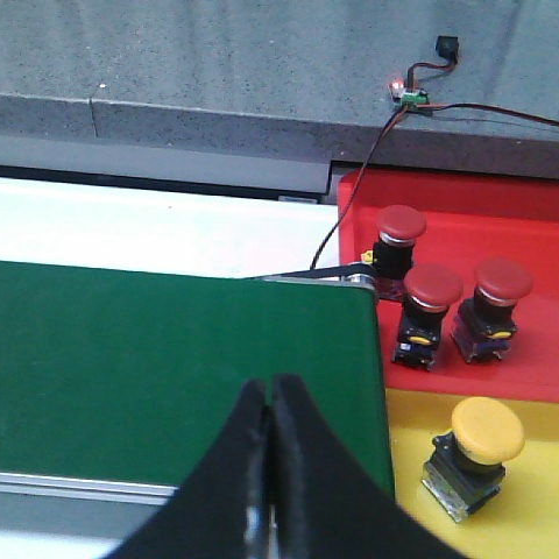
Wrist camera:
Question: I'm curious, is the red button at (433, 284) wider than 0.075 m?
(1) Yes
(2) No
Answer: 2

Question: Which horizontal direction must the red button itself travel to be centred in the picture?
(1) right
(2) left
Answer: 2

